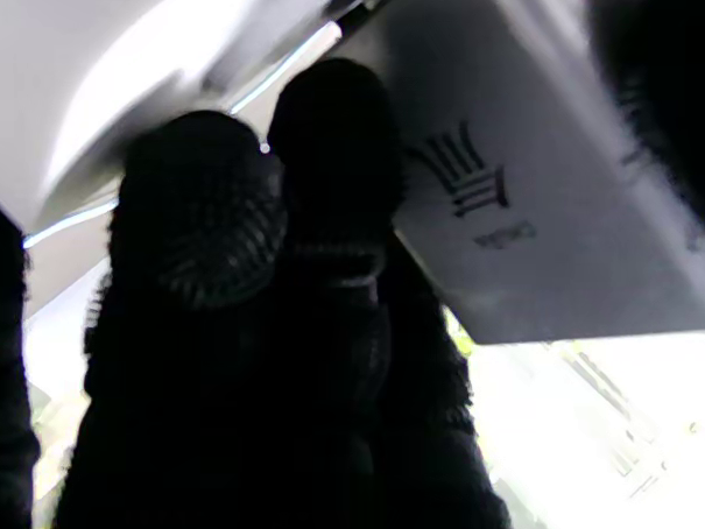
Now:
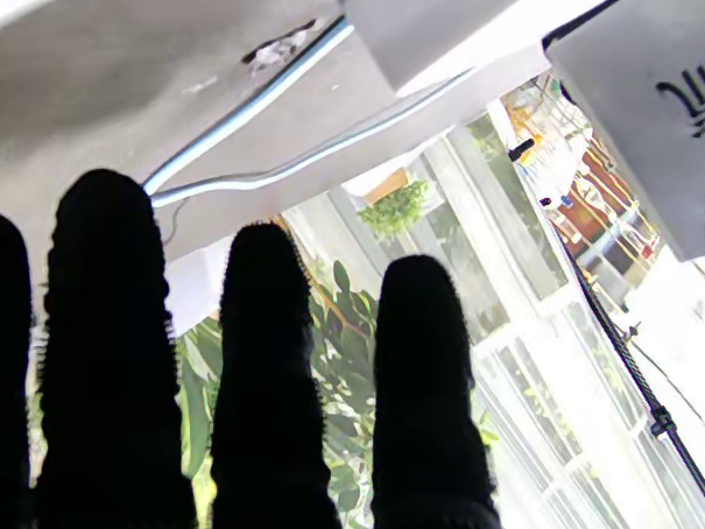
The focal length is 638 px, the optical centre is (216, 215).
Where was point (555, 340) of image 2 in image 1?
hidden
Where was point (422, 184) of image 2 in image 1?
hidden
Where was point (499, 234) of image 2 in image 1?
hidden
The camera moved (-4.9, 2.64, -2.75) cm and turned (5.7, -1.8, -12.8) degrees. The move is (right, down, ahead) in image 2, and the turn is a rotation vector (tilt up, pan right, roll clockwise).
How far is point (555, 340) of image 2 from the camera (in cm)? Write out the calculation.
Match in image 1: hidden, so can't triangulate
Depth: about 101.0 cm
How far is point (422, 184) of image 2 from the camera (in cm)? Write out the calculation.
Match in image 1: hidden, so can't triangulate
Depth: about 100.0 cm
